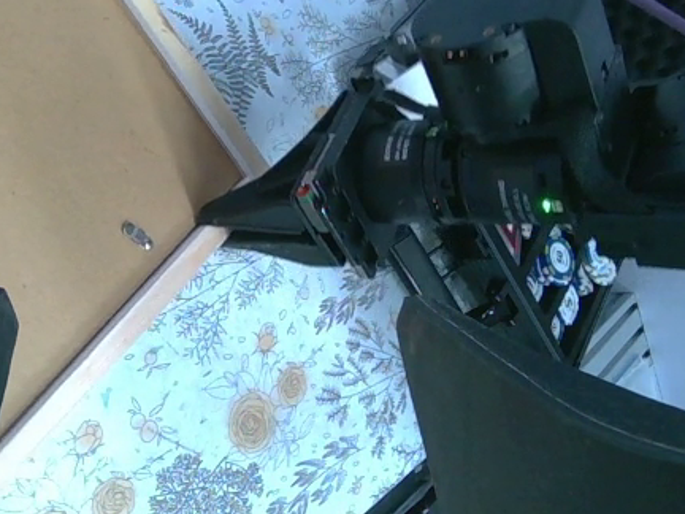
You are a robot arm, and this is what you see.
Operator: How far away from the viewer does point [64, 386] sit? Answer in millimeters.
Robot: 350 millimeters
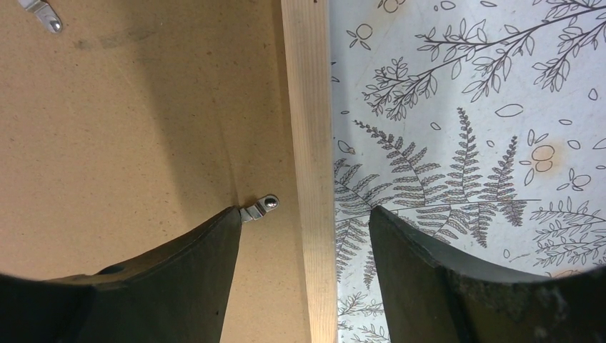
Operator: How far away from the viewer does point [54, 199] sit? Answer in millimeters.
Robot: 161 millimeters
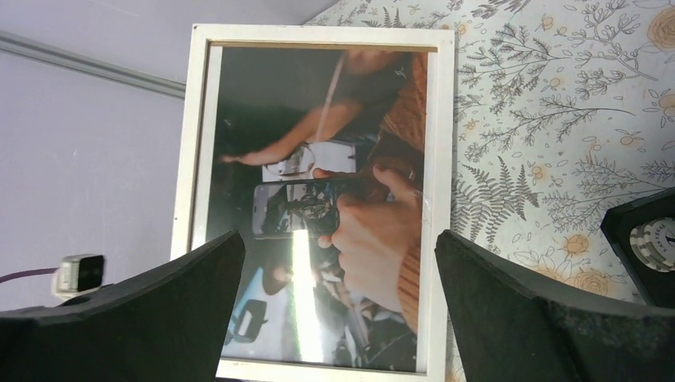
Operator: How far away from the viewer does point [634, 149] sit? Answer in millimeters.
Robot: 311 millimeters
